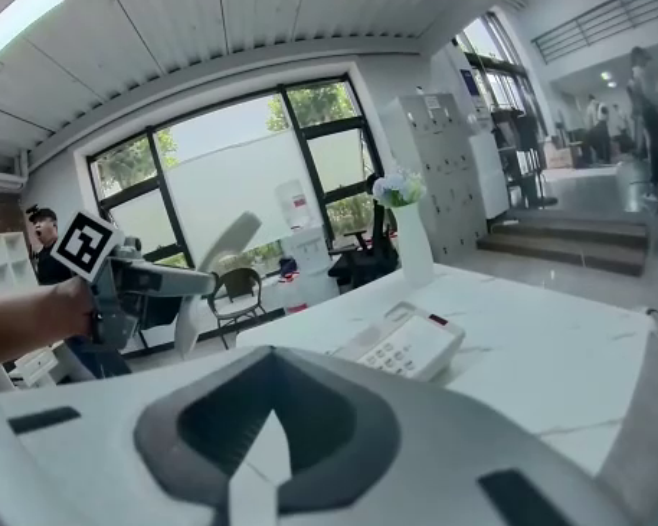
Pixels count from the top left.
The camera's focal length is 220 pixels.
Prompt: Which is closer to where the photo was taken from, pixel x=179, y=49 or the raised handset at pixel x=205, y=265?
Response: the raised handset at pixel x=205, y=265

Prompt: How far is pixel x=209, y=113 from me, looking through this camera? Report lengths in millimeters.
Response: around 1945 mm

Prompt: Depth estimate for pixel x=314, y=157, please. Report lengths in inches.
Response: around 97.7 in

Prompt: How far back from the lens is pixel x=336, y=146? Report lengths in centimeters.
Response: around 255.9 cm

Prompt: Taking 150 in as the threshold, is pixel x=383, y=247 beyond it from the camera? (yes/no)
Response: no

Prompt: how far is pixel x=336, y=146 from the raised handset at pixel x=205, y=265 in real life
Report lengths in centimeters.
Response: around 277.0 cm

